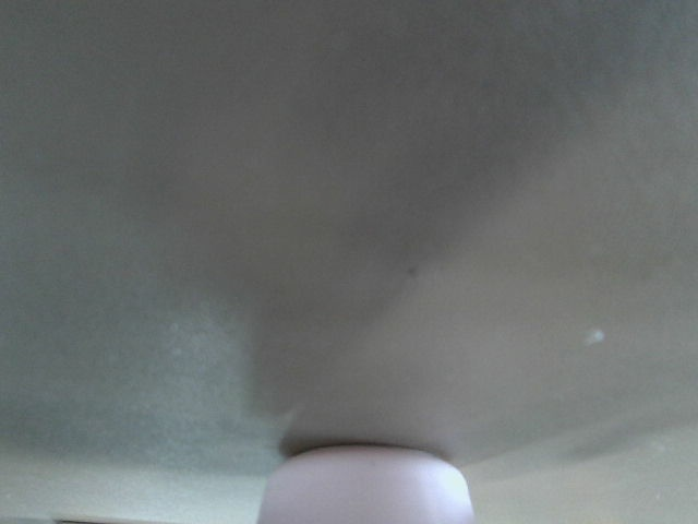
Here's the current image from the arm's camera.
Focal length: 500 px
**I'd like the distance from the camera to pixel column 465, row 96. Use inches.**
In this image, the depth of pixel column 465, row 96 is roughly 1.6in.

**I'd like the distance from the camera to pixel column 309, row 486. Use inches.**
The z-distance from the camera to pixel column 309, row 486 is 4.8in.

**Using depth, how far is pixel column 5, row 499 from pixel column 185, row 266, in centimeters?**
The straight-line distance between pixel column 5, row 499 and pixel column 185, row 266 is 24.9cm.

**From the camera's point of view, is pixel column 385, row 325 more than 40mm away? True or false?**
true

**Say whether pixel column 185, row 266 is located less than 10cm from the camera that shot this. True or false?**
true

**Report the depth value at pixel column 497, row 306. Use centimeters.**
In this image, the depth of pixel column 497, row 306 is roughly 6.9cm.

